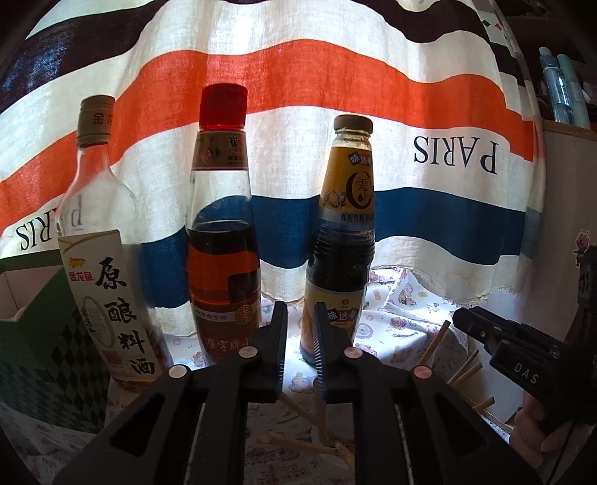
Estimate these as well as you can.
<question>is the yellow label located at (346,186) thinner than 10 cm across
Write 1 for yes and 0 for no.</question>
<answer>1</answer>
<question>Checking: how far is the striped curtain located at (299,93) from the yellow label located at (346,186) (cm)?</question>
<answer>The distance is about 8.5 cm.</answer>
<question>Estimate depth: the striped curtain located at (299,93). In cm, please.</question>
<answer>The striped curtain located at (299,93) sits about 15.2 cm away.</answer>
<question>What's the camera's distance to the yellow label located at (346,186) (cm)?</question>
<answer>Somewhere near 16.8 cm.</answer>
